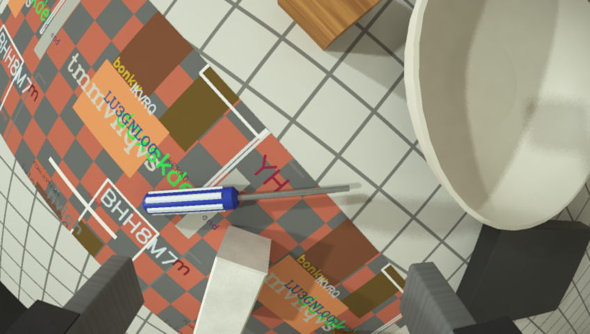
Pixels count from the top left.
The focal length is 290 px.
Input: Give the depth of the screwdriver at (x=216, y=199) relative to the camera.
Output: 193 mm.
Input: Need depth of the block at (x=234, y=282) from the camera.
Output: 173 mm.
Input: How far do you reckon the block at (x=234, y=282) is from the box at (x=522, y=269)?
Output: 256 mm.
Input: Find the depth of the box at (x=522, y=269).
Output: 208 mm.
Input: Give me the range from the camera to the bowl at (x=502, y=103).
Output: 192 mm.
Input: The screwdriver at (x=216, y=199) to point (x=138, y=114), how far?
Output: 86 mm.
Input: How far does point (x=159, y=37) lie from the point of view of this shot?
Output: 180 mm.
